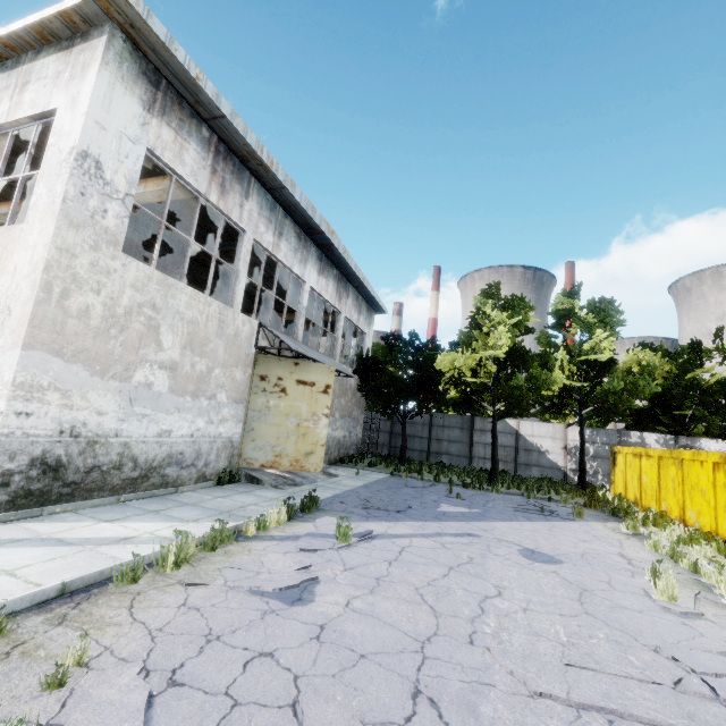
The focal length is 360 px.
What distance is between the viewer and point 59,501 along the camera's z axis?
7.07m

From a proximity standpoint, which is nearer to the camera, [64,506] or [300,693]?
[300,693]

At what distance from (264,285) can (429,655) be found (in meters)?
21.3

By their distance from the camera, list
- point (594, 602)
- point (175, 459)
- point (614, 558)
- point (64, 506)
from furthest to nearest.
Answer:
1. point (175, 459)
2. point (614, 558)
3. point (64, 506)
4. point (594, 602)

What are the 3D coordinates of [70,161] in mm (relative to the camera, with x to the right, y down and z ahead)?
(-5633, -3883, 7000)

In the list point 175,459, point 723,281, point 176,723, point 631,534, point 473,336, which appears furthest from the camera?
point 723,281

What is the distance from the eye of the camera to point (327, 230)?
1571 cm

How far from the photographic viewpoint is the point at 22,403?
6426 mm

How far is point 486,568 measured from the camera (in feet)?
21.2

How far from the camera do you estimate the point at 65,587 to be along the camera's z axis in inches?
162

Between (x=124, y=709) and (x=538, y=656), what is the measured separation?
3.96 meters

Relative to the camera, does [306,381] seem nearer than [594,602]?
No

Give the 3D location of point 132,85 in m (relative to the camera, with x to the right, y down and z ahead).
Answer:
(-5.09, -6.12, 8.01)

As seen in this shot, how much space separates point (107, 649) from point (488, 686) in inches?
139

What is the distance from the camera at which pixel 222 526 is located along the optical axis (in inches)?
243

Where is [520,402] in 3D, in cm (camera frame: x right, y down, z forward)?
(750, 187, 1733)

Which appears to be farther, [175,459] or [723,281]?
[723,281]

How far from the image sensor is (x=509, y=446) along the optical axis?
24453 mm

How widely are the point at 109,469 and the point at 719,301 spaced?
10763 centimetres

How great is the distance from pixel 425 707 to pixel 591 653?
2.31 meters

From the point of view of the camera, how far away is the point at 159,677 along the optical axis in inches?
120

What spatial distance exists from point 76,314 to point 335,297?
1235cm

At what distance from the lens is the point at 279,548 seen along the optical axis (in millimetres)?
6309
